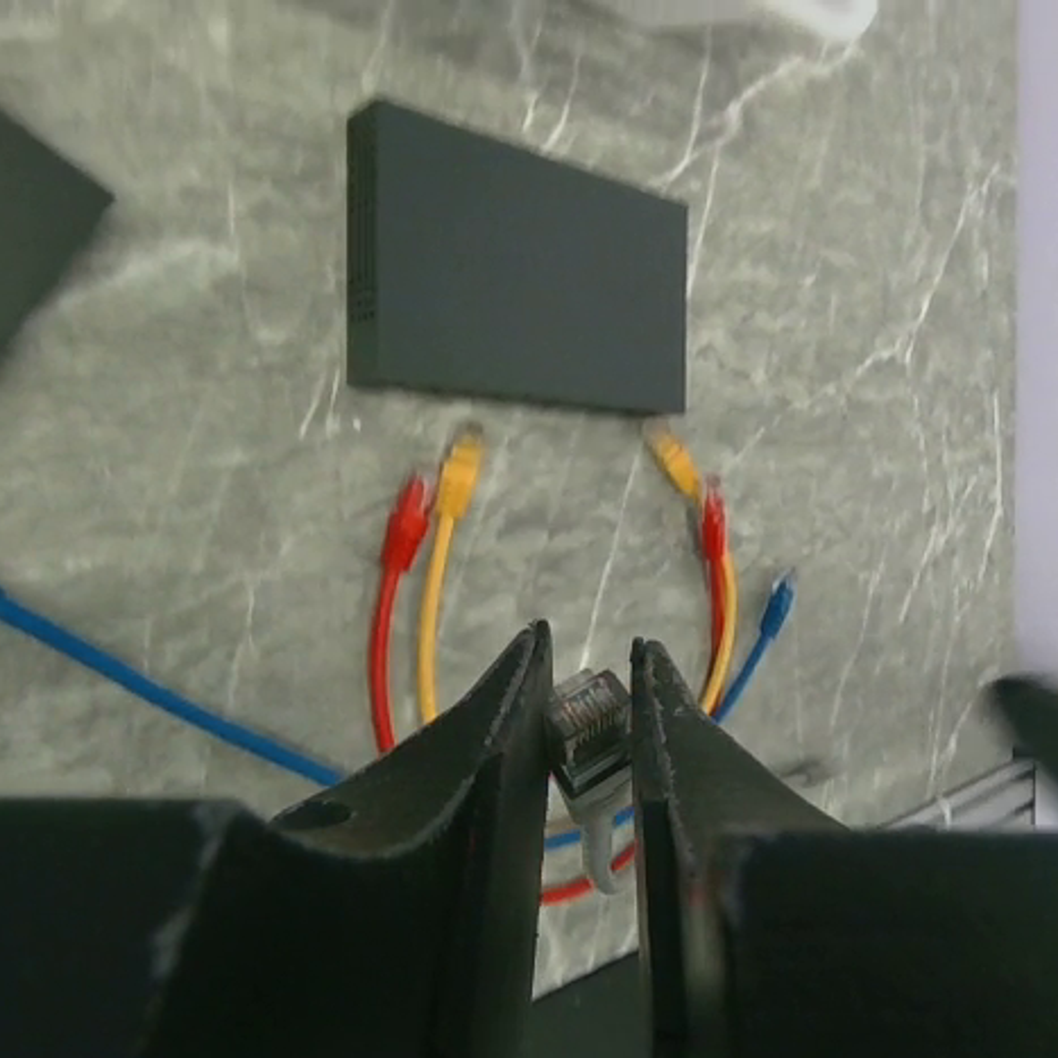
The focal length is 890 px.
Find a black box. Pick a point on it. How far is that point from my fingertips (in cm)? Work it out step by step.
Where the fingertips would meet: at (595, 655), depth ≈ 14.9 cm
Black box: at (510, 272), depth ≈ 34.7 cm
Forward = object depth - fingertip depth = 34.7 - 14.9 = 19.8 cm
Right of the fingertips ≈ -4.1 cm
Down from the fingertips ≈ -12.6 cm
Straight-line distance = √(forward² + right² + down²) = √(19.8² + (-4.1)² + (-12.6)²) = 23.8 cm
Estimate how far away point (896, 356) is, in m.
0.60
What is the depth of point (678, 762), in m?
0.09
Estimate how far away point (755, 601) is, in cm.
50.2
